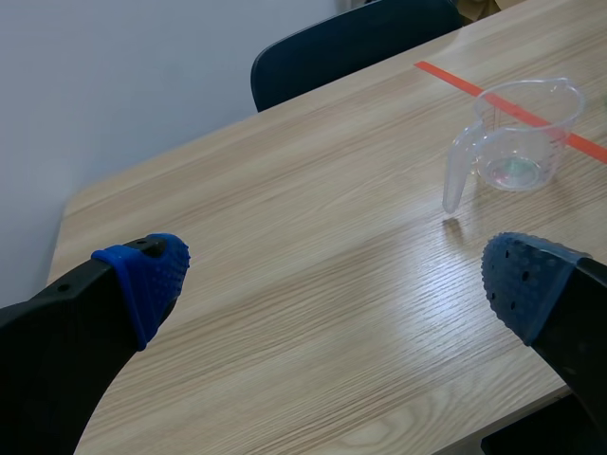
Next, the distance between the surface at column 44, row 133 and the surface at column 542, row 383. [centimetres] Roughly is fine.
approx. 75 cm
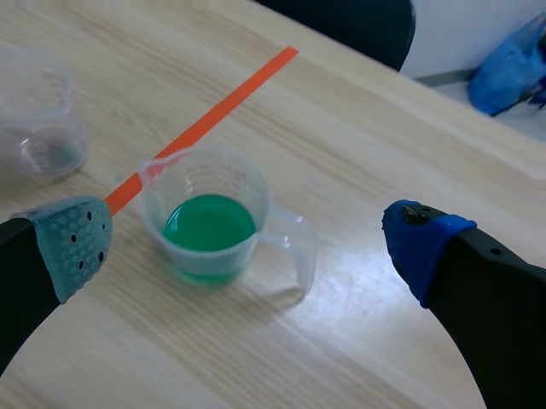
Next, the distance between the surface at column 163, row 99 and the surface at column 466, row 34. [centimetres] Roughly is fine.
approx. 148 cm
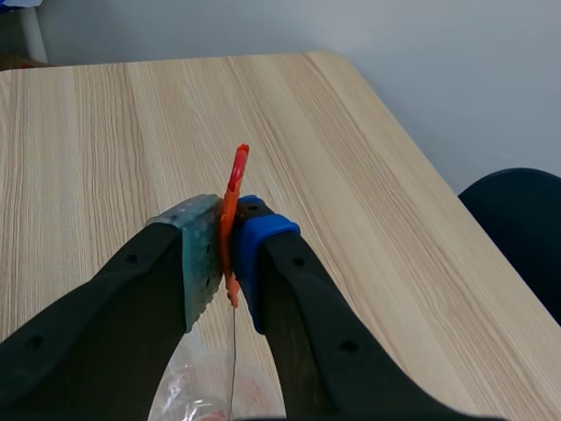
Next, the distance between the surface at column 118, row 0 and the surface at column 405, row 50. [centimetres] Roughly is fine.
approx. 57 cm
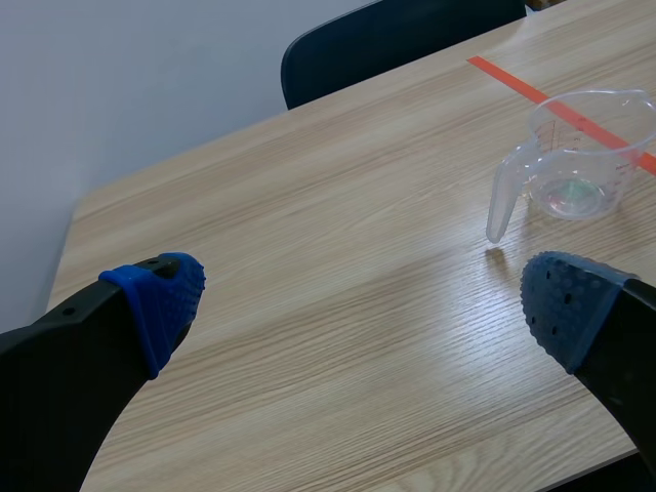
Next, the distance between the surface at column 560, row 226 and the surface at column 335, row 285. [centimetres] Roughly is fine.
approx. 22 cm
